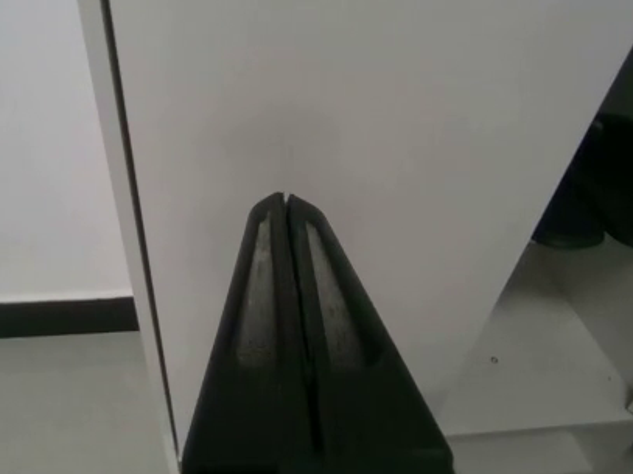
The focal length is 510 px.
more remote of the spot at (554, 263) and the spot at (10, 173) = spot at (554, 263)
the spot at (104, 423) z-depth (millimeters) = 652
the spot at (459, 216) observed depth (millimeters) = 322
